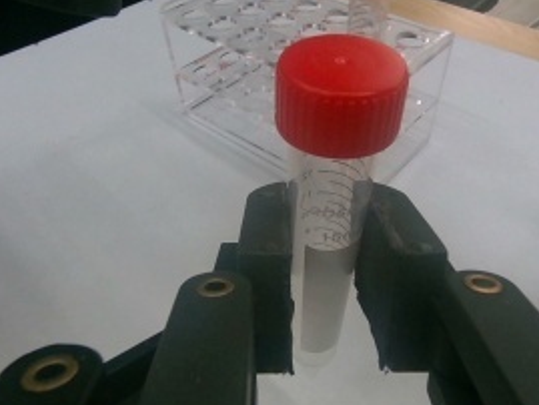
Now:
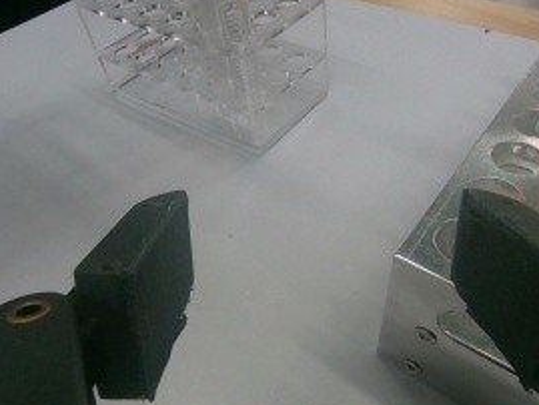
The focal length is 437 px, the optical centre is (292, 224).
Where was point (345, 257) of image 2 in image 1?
hidden
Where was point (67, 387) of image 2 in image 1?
on the gripper
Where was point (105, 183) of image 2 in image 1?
[179, 225]
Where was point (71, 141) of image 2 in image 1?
[138, 168]
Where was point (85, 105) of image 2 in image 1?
[153, 125]
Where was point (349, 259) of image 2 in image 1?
hidden
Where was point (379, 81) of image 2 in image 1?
[486, 131]
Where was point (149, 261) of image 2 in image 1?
on the gripper
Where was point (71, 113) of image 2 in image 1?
[137, 133]
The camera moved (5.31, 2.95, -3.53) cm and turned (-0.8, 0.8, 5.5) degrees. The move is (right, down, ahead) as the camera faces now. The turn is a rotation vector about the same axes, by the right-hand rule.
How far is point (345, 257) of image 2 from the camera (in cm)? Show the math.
Match in image 1: hidden, so can't triangulate
Estimated depth ≈ 22.7 cm
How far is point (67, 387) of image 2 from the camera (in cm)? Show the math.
Match in image 1: it moves with the camera, so can't triangulate
Estimated depth ≈ 5.3 cm
